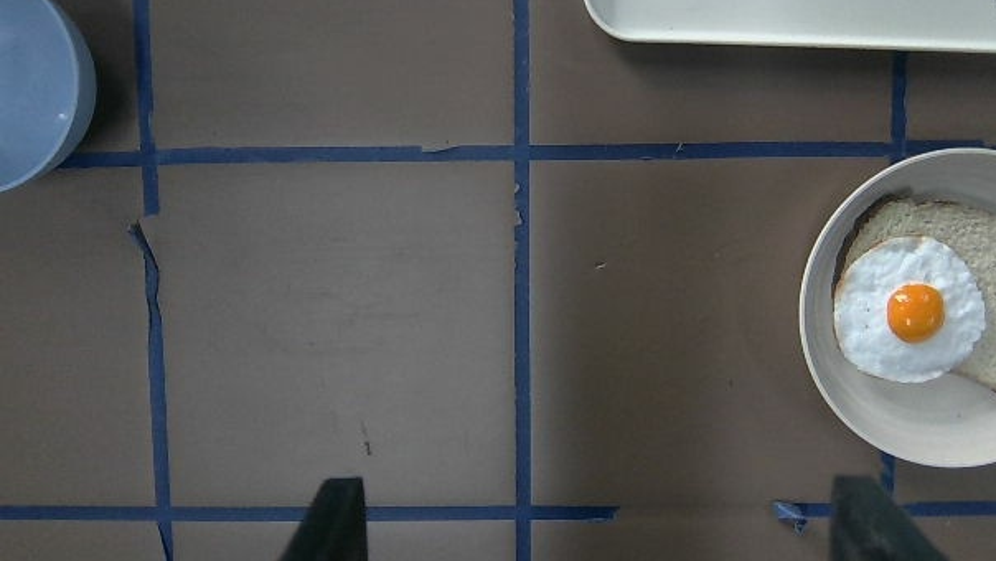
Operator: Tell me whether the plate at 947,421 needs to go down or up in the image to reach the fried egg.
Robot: Up
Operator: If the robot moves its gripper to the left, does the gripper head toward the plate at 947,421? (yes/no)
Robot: No
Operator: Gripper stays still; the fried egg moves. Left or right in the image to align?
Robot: Left
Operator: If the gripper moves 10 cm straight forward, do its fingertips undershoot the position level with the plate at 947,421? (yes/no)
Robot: Yes
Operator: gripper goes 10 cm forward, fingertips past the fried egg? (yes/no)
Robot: No
